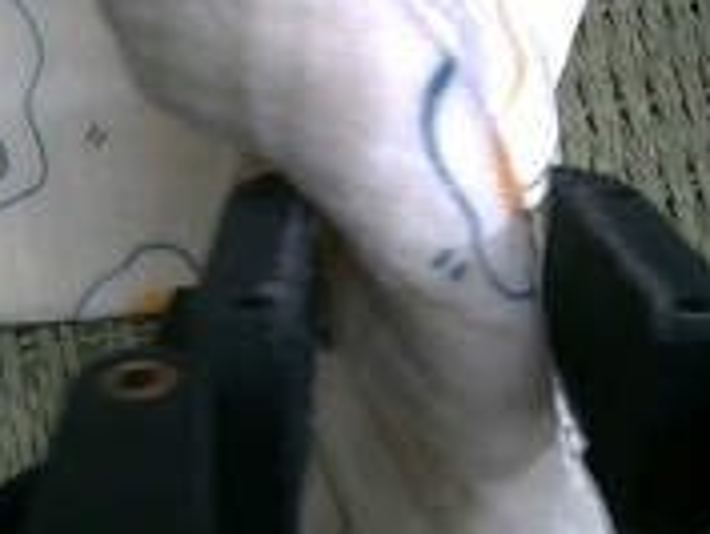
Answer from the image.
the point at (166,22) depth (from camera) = 4 inches.
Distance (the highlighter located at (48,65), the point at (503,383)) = Not found.
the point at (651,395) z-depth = 3 inches.
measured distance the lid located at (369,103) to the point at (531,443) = Not in the image.
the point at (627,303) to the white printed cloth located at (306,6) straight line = 2 inches.
